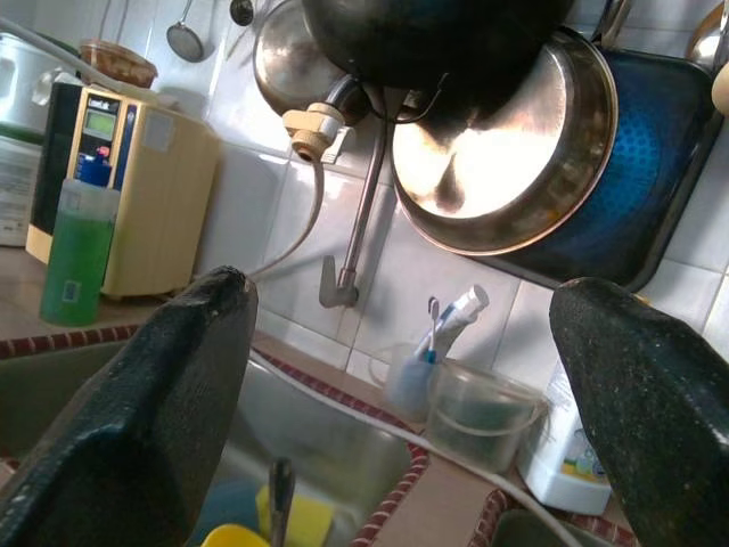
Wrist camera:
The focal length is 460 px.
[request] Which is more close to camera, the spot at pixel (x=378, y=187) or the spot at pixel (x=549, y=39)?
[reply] The spot at pixel (x=549, y=39)
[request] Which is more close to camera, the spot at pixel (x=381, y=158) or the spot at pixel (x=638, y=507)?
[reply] The spot at pixel (x=638, y=507)
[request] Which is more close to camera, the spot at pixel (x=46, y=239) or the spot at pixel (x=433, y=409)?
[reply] The spot at pixel (x=433, y=409)
